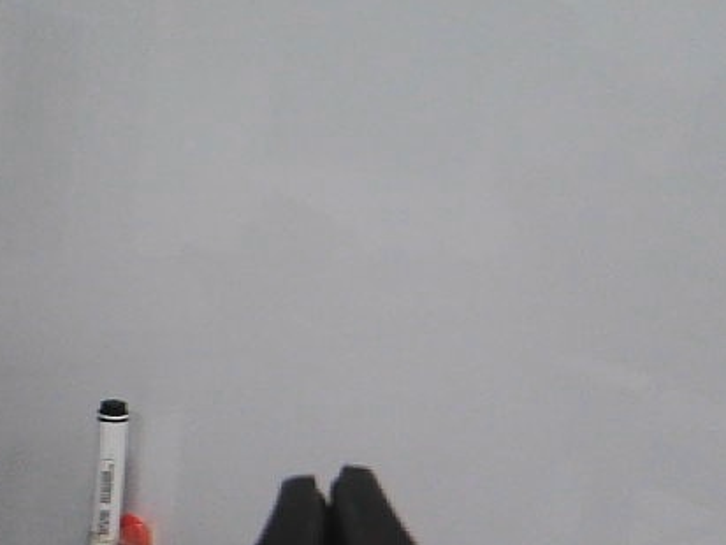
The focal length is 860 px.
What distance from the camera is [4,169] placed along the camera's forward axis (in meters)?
0.518

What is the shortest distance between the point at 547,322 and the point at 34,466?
0.343m

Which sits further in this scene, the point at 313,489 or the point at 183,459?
the point at 183,459

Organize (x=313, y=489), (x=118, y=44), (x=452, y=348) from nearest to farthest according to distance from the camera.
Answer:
(x=313, y=489) < (x=452, y=348) < (x=118, y=44)

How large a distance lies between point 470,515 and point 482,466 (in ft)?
0.069

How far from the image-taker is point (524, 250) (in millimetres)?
305

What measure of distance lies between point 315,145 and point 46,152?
0.204 m

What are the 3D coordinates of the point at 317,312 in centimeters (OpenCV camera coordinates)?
(-2.0, 1.7, 36.9)

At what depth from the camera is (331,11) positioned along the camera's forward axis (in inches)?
14.07

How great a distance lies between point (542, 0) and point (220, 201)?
17.5 centimetres

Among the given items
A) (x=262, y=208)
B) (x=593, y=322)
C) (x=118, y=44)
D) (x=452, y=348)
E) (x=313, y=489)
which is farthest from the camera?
(x=118, y=44)

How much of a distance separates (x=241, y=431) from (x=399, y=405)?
0.093 m

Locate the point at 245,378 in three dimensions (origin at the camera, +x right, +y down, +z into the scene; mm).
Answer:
(-55, 50, 398)

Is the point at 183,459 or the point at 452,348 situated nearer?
the point at 452,348

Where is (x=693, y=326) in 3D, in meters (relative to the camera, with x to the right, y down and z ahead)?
(0.102, 0.017, 0.270)

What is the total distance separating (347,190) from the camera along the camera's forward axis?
0.355m

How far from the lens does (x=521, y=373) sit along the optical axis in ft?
1.022

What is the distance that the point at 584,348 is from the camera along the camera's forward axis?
0.967ft

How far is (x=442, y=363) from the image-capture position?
0.332m

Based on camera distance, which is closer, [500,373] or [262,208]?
[500,373]

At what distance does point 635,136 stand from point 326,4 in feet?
0.480

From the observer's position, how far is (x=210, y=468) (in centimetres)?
41.5

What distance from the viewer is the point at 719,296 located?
0.865ft
